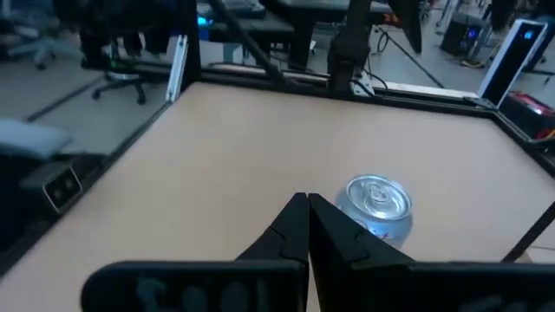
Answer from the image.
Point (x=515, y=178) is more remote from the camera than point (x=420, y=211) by 3.4 inches.
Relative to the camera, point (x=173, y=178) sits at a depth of 16.1 inches.
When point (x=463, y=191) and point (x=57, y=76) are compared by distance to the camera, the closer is point (x=463, y=191).
